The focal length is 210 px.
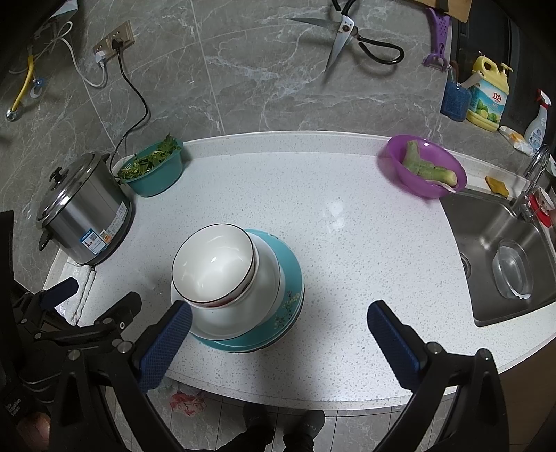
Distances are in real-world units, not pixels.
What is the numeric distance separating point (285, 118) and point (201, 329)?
0.486 m

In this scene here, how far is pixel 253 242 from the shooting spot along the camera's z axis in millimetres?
246

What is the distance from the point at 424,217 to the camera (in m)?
0.372

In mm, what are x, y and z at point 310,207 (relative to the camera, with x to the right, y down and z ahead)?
(63, -64, 413)

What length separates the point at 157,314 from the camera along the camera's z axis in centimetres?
31.1

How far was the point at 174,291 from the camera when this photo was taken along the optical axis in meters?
0.252

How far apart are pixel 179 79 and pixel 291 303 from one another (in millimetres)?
563

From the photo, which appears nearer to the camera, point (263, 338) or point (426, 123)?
point (263, 338)

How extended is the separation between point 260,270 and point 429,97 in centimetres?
55.5

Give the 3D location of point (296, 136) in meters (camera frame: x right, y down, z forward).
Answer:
(0.047, -0.263, 0.493)

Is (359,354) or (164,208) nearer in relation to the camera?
(359,354)

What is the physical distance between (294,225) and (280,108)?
11.71 inches

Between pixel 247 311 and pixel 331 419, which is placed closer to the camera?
pixel 247 311

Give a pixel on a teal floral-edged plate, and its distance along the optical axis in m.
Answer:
(288, 306), 0.273 m

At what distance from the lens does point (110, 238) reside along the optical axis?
37.3cm

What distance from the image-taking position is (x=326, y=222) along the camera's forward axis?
0.387m

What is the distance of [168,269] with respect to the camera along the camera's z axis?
36.3 centimetres

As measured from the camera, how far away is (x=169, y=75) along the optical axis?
363 mm
